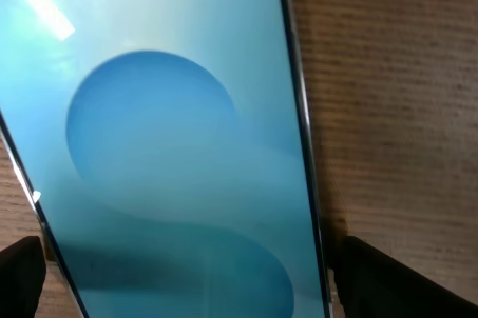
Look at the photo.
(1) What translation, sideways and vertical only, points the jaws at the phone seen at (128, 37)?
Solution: Shift it 1.4 centimetres to the left and 5.8 centimetres up.
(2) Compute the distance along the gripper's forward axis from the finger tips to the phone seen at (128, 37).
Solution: 0.8 centimetres more.
